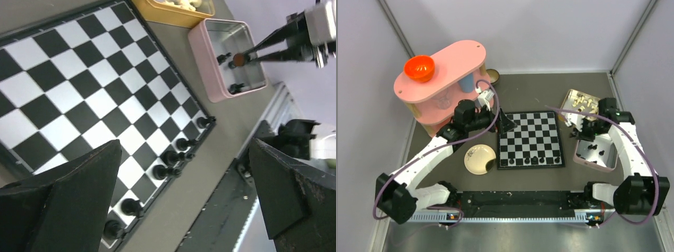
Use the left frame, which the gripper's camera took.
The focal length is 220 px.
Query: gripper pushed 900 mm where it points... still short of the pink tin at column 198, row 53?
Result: Nope.
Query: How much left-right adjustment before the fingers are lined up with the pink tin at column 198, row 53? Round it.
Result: Roughly 3 cm to the right.
